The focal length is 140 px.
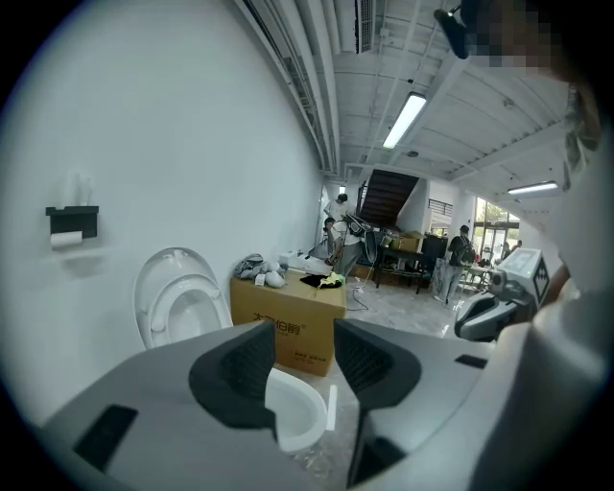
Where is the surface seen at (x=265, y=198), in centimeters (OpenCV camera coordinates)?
(-39.0, -44.5, 129.4)

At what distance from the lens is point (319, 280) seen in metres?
1.120

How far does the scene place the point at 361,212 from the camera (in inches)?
194.36

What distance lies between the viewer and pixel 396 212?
4.428 metres

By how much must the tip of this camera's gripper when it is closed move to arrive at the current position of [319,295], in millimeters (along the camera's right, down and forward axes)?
(77, 273, 816)

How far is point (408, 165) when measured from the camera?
9.279 ft

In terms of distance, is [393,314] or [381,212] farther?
[381,212]

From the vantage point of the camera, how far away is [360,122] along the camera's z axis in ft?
6.436

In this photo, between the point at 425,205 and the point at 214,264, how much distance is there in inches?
177.55

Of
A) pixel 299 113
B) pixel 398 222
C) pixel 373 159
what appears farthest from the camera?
pixel 398 222

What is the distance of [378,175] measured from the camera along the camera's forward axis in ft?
11.909

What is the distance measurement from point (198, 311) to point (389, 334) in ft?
2.169

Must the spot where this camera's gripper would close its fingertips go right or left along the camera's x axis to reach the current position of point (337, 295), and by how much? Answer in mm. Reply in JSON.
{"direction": "right", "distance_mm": 198}

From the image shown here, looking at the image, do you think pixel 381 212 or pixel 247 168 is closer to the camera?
pixel 247 168

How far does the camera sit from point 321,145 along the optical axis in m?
2.489

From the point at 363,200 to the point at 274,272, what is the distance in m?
4.675

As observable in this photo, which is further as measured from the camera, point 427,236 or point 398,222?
point 398,222

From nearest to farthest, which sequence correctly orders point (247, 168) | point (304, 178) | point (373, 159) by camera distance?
point (247, 168) → point (304, 178) → point (373, 159)

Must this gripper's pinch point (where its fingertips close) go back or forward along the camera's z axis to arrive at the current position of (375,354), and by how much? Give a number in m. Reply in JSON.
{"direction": "back", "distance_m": 0.047}

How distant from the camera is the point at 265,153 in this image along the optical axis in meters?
1.124

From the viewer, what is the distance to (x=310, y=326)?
85.4 cm

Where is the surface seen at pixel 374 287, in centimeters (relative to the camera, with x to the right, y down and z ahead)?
(146.5, 88.5, 292.2)

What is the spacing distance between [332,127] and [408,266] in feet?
11.790

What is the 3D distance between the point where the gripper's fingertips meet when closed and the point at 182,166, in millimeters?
813

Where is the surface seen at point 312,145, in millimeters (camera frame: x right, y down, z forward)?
(106, -2023, 2554)

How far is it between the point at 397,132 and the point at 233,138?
84.55 inches

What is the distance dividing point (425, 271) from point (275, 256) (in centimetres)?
383.3
